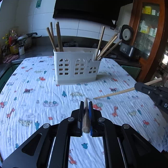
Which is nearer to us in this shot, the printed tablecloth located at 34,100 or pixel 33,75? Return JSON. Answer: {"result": "printed tablecloth located at 34,100"}
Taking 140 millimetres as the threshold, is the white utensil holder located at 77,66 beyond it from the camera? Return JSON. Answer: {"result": true}
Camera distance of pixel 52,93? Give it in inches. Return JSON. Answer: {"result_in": 11}
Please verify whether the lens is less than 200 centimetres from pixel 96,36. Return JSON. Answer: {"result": true}
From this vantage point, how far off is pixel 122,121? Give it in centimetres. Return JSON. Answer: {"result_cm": 23}
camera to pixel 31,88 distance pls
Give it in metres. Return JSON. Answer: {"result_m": 0.29}
